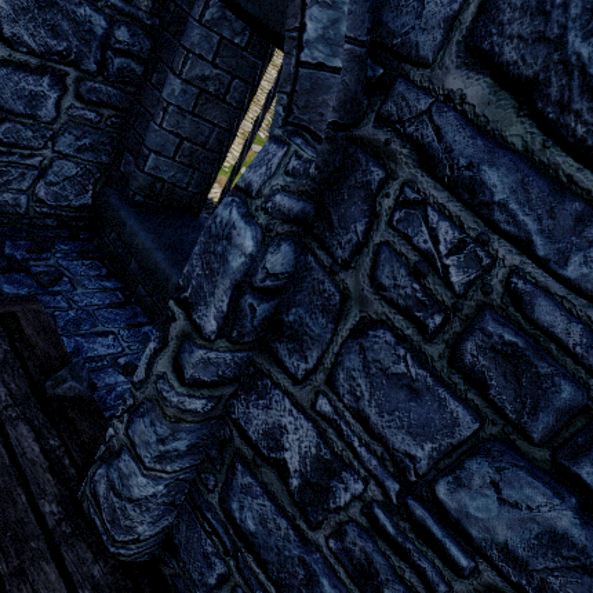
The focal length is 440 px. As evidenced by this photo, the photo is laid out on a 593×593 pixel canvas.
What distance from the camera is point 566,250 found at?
118 centimetres

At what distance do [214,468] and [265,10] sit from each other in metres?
2.96

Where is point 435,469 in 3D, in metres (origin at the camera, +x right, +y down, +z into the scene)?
(0.49, 0.61, 1.51)

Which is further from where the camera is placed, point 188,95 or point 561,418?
point 188,95

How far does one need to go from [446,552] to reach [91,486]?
198 cm

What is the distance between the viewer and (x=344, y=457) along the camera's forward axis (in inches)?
69.4

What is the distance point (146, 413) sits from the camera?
2.19m

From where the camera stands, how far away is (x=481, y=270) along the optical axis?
4.42ft

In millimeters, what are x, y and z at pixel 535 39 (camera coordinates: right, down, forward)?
(695, -747, 1199)

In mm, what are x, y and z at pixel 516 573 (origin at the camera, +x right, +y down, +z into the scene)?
(707, 885, 1343)

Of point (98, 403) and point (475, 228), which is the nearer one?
point (475, 228)

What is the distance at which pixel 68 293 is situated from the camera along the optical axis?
4245 millimetres

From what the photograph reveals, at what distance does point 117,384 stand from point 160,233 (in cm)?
135

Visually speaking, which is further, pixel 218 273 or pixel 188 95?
pixel 188 95

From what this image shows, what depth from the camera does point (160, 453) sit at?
2191 mm

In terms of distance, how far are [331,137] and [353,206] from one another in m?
0.27

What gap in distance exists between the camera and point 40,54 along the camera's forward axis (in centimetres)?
370

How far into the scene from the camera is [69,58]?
12.6ft

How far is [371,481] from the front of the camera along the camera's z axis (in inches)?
66.3

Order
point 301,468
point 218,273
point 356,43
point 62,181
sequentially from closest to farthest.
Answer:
point 356,43
point 218,273
point 301,468
point 62,181

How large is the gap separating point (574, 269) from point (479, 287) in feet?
0.92

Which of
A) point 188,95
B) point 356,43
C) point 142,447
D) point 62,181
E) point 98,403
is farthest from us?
point 62,181

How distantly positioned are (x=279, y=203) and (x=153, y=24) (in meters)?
3.27
